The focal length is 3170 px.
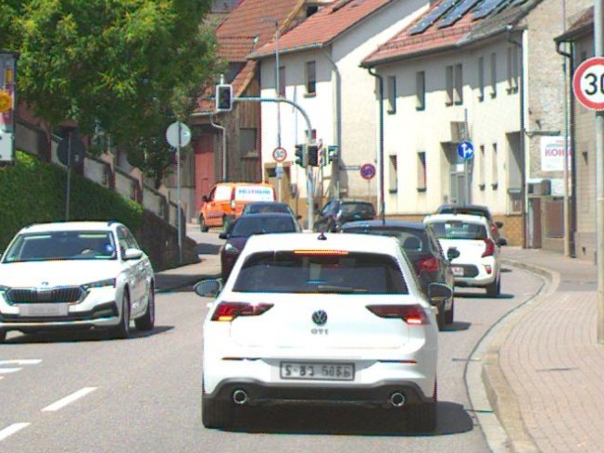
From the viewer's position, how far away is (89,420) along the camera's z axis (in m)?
24.2

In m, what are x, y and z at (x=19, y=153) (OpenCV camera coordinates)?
(-4.66, -1.21, 52.46)

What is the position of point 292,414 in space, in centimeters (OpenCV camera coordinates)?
(-7, 134, 2272)

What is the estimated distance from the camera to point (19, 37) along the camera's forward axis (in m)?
61.2

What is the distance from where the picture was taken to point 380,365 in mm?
22399

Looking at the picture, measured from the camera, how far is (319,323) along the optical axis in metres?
22.4

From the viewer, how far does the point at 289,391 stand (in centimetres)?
2237

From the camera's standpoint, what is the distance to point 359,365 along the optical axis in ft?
73.4

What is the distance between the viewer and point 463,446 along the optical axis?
2201 cm

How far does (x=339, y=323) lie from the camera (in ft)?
73.5

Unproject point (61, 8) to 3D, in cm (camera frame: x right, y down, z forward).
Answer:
(-462, -417, 6115)

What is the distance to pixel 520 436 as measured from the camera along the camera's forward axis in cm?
2322
